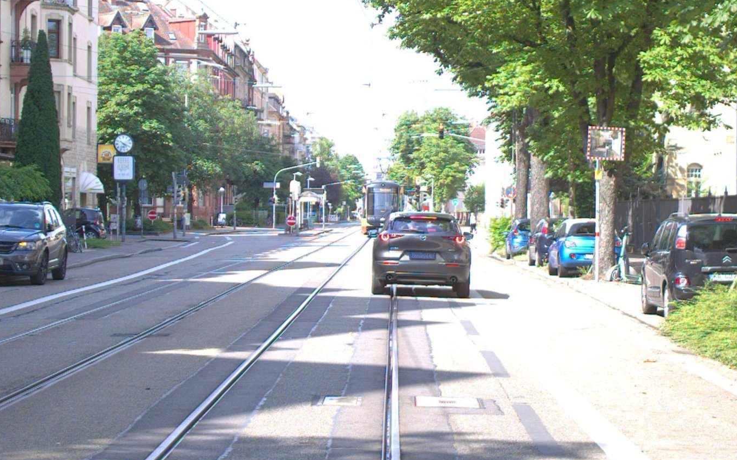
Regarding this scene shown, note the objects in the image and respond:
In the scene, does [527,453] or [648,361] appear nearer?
[527,453]

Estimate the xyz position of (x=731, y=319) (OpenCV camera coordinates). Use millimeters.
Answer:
(4507, 1106, 23251)

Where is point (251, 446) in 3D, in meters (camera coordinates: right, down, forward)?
(-0.77, 1.41, 12.21)

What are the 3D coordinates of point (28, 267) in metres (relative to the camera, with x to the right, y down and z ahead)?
(-6.89, 0.74, 37.71)

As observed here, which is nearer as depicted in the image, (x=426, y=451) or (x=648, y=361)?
(x=426, y=451)

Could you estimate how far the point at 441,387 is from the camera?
16456mm

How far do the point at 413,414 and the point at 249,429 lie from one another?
1533 millimetres

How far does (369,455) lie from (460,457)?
58 centimetres

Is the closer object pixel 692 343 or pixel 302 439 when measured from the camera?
pixel 302 439

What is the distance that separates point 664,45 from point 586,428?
2914 cm

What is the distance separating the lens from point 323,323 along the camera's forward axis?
2500 cm

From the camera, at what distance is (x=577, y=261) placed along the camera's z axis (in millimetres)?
46822

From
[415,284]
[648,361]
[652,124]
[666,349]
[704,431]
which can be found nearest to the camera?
[704,431]

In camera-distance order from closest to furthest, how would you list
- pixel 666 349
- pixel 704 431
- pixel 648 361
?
pixel 704 431, pixel 648 361, pixel 666 349

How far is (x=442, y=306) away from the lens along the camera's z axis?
97.0 feet

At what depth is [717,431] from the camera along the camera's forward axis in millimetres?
13924

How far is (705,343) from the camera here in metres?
23.6

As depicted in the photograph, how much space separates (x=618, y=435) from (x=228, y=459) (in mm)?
3237

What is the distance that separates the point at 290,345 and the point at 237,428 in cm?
770

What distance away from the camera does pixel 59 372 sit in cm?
1734

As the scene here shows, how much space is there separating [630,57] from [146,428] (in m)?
30.6

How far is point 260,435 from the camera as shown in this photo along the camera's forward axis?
41.9 ft

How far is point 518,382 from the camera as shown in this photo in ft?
56.6
